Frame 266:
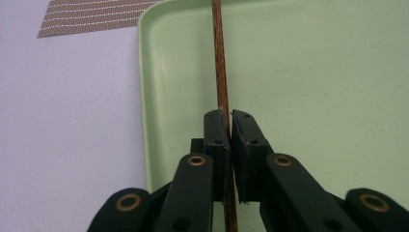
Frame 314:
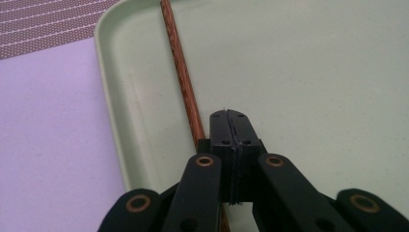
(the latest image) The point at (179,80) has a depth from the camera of 13 cm.
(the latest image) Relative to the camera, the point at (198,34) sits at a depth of 15 cm.
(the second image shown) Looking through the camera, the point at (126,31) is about 15 cm away.
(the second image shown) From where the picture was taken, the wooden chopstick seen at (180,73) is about 13 cm away.
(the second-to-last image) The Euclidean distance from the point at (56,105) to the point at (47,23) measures 11 cm.
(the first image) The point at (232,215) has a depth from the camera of 9 cm.
